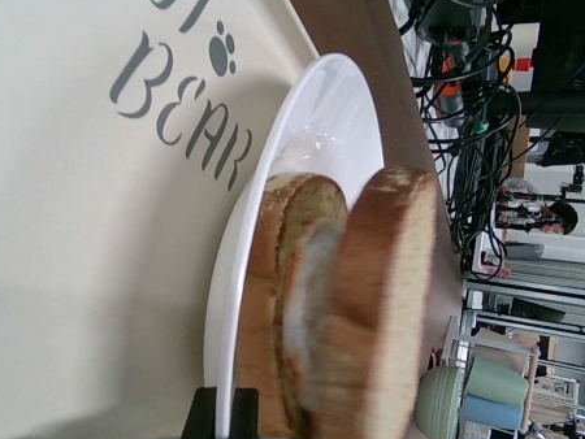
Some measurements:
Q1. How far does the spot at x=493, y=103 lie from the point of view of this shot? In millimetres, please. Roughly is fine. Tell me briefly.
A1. It's roughly 816 mm from the lens.

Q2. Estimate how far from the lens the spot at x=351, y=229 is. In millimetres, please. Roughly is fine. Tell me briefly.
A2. That's 188 mm.

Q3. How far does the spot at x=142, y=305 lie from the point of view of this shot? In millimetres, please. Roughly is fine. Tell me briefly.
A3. Somewhere near 160 mm.

